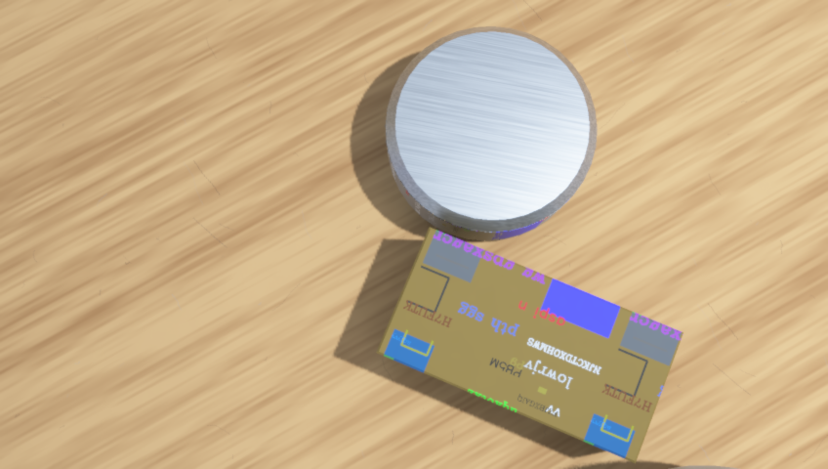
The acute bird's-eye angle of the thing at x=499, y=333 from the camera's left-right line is 23°.
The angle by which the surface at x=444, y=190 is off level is 0°.
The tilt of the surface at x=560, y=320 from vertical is 90°.
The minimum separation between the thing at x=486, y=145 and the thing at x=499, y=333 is 5 millimeters.
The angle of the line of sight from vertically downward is 8°.
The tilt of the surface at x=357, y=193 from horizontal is 0°.
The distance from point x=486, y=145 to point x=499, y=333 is 74 millimeters.
